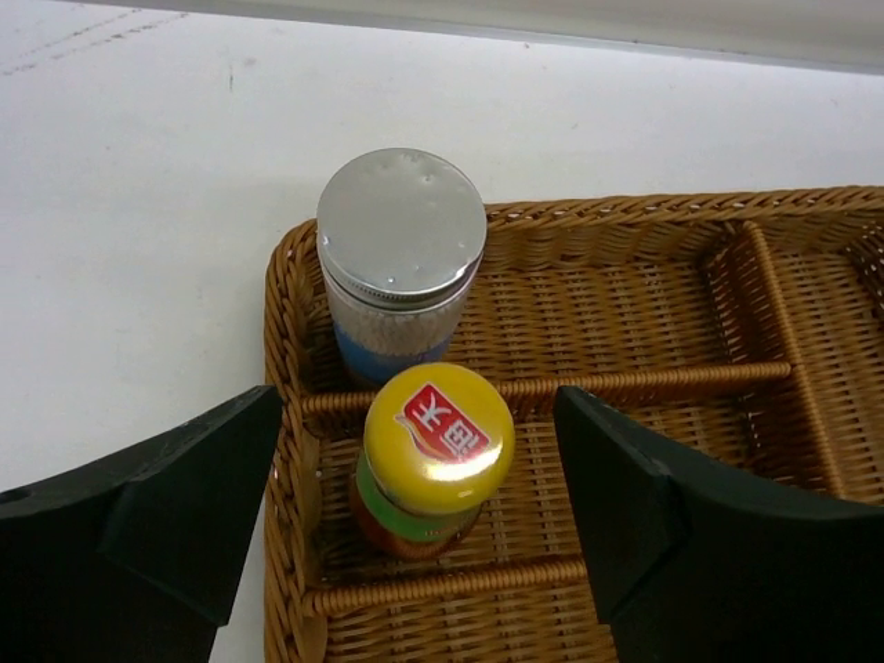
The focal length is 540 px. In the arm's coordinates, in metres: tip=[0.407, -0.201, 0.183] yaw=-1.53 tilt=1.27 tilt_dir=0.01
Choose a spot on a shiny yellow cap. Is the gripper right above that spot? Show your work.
Shiny yellow cap: pixel (438, 438)
Where the gripper would land: (414, 399)
Gap right in the picture ≈ 0.003 m
Gap up in the picture ≈ -0.017 m
Picture right, in the arm's axes = (cos(yaw), sin(yaw)) = (cos(-1.53), sin(-1.53)) = (0.041, -0.999)
Picture up, in the arm's axes = (-sin(yaw), cos(yaw)) = (0.999, 0.041)
Move = gap right · picture right + gap up · picture up = 0.003 · (0.041, -0.999) + (-0.017) · (0.999, 0.041) = (-0.017, -0.004) m
Target = tip + move = (0.407, -0.201) + (-0.017, -0.004) = (0.390, -0.205) m
Distance to move = √((-0.017)² + (-0.004)²) = 0.017 m
Lined up (within 0.02 m)? 0.017 < 0.02, so yes
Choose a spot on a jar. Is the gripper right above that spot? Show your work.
Jar: pixel (394, 325)
Where the gripper would land: (414, 399)
Gap right in the picture ≈ -0.005 m
Gap up in the picture ≈ 0.037 m
Picture right, in the arm's axes = (cos(yaw), sin(yaw)) = (cos(-1.53), sin(-1.53)) = (0.041, -0.999)
Picture up, in the arm's axes = (-sin(yaw), cos(yaw)) = (0.999, 0.041)
Move = gap right · picture right + gap up · picture up = -0.005 · (0.041, -0.999) + 0.037 · (0.999, 0.041) = (0.037, 0.007) m
Target = tip + move = (0.407, -0.201) + (0.037, 0.007) = (0.444, -0.194) m
Distance to move = √(0.037² + 0.007²) = 0.038 m
Lined up (within 0.02 m)? 0.038 ≥ 0.02, so no
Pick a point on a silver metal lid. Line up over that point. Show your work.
Silver metal lid: pixel (401, 225)
Where the gripper would land: (414, 399)
Gap right in the picture ≈ -0.004 m
Gap up in the picture ≈ 0.062 m
Picture right, in the arm's axes = (cos(yaw), sin(yaw)) = (cos(-1.53), sin(-1.53)) = (0.041, -0.999)
Picture up, in the arm's axes = (-sin(yaw), cos(yaw)) = (0.999, 0.041)
Move = gap right · picture right + gap up · picture up = -0.004 · (0.041, -0.999) + 0.062 · (0.999, 0.041) = (0.062, 0.007) m
Target = tip + move = (0.407, -0.201) + (0.062, 0.007) = (0.469, -0.194) m
Distance to move = √(0.062² + 0.007²) = 0.062 m
Already lined up (within 0.02 m)? 0.062 ≥ 0.02, so no
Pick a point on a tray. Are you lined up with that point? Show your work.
Tray: pixel (629, 218)
Where the gripper would land: (414, 399)
Gap right in the picture ≈ 0.127 m
Gap up in the picture ≈ 0.137 m
Picture right, in the arm's axes = (cos(yaw), sin(yaw)) = (cos(-1.53), sin(-1.53)) = (0.041, -0.999)
Picture up, in the arm's axes = (-sin(yaw), cos(yaw)) = (0.999, 0.041)
Move = gap right · picture right + gap up · picture up = 0.127 · (0.041, -0.999) + 0.137 · (0.999, 0.041) = (0.142, -0.121) m
Target = tip + move = (0.407, -0.201) + (0.142, -0.121) = (0.549, -0.322) m
Distance to move = √(0.142² + (-0.121)²) = 0.187 m
Lined up (within 0.02 m)? 0.187 ≥ 0.02, so no
